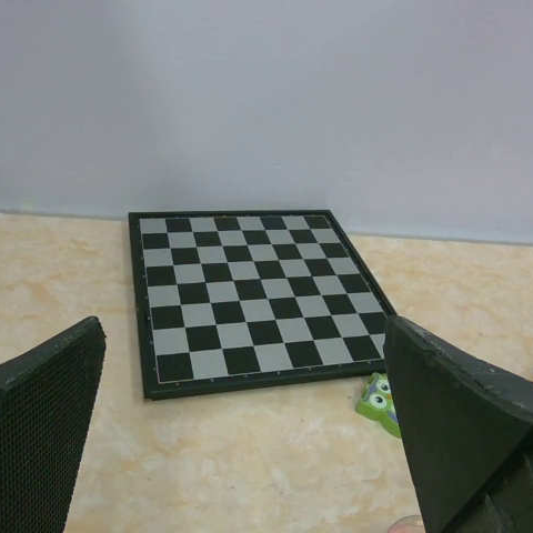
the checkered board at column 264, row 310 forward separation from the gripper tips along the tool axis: 25 centimetres
